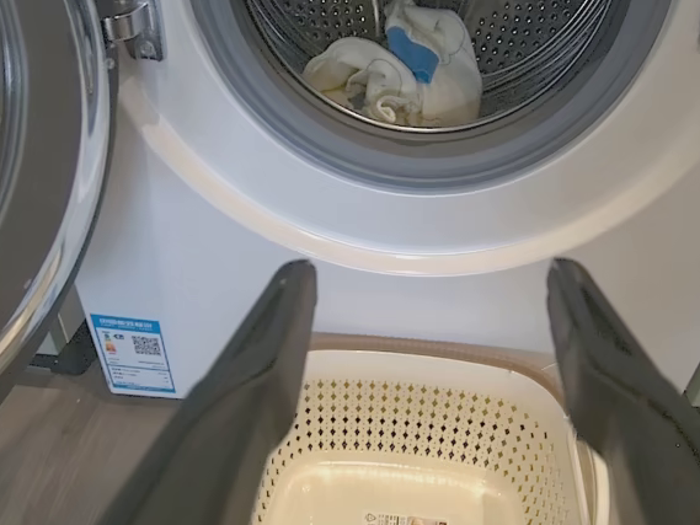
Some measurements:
Query: what is distance of pixel [175, 247] to the camera
Answer in a sentence.
Result: The camera is separated from pixel [175, 247] by 53.9 centimetres.
Query: Which of these two is further from the camera: pixel [620, 247], pixel [69, 194]? Answer in a sentence.
Result: When pixel [620, 247] and pixel [69, 194] are compared by camera distance, the farther is pixel [620, 247].
Query: Find the depth of pixel [194, 20]. Answer in a sentence.
Result: Measured from the camera, pixel [194, 20] is 41.6 centimetres away.
Query: I want the one farther from the camera, pixel [692, 133] or pixel [316, 47]. Answer in a sentence.
Result: Comparing pixel [692, 133] with pixel [316, 47], the object at greater depth is pixel [316, 47].
Query: Judging from the image, how far is pixel [692, 133] from pixel [175, 247]? Answer in a sentence.
Result: Measured point to point, pixel [692, 133] and pixel [175, 247] are 42.5 centimetres apart.
Query: distance from camera to pixel [427, 316]? Answer in a sentence.
Result: Pixel [427, 316] is at a depth of 55.7 centimetres.
